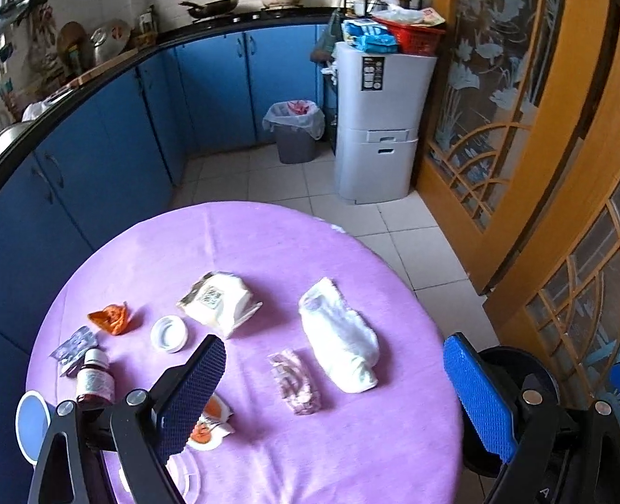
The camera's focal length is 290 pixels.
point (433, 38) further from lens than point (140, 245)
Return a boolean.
true
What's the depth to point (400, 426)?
20 cm
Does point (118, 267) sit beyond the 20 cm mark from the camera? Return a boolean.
true
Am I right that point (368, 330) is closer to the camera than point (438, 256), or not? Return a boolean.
true
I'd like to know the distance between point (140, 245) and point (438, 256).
102 cm
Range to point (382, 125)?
99 cm
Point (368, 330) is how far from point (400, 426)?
9 cm
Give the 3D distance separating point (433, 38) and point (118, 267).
107 cm
